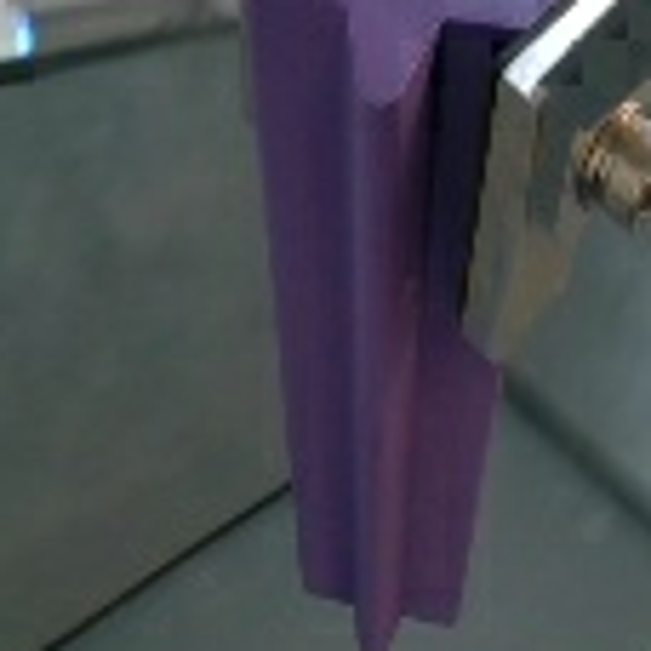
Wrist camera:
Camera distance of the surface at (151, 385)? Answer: Around 49.1 centimeters.
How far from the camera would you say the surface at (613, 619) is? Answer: Around 54.4 centimeters.
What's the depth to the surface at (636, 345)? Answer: Around 63.7 centimeters.
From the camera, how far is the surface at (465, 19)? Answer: Around 12.0 centimeters.
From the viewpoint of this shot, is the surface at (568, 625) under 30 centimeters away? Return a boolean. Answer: False
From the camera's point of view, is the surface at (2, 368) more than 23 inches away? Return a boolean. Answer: False
